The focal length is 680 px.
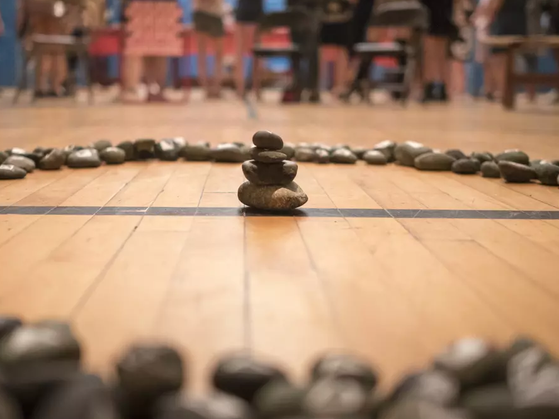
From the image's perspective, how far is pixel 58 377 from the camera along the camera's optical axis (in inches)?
28.3

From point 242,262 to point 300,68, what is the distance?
6733 mm

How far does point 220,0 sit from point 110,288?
22.6 feet

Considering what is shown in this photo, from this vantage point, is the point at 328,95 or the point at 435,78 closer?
the point at 435,78

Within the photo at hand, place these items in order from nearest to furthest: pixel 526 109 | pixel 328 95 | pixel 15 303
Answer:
pixel 15 303 < pixel 526 109 < pixel 328 95

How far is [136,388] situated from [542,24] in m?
9.19

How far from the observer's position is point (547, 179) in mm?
2299

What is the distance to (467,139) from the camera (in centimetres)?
374

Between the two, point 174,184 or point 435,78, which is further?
point 435,78

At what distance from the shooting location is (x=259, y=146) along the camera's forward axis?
70.6 inches

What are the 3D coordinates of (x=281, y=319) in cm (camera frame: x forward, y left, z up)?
(101, 0, -16)

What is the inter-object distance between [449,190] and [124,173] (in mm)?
1126

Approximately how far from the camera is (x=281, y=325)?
989 mm

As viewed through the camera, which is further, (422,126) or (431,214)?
(422,126)

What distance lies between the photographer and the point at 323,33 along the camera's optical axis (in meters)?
8.54

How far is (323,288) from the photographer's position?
1.16 m

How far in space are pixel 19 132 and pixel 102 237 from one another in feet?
8.26

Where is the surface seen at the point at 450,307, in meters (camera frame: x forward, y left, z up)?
(1.08, -0.27, -0.16)

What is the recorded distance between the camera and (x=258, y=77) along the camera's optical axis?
840 cm

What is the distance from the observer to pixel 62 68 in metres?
8.79

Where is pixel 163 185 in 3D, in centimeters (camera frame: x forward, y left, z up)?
(220, 38, 8)

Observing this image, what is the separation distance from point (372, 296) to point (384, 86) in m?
6.76

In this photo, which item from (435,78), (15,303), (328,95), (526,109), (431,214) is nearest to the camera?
(15,303)
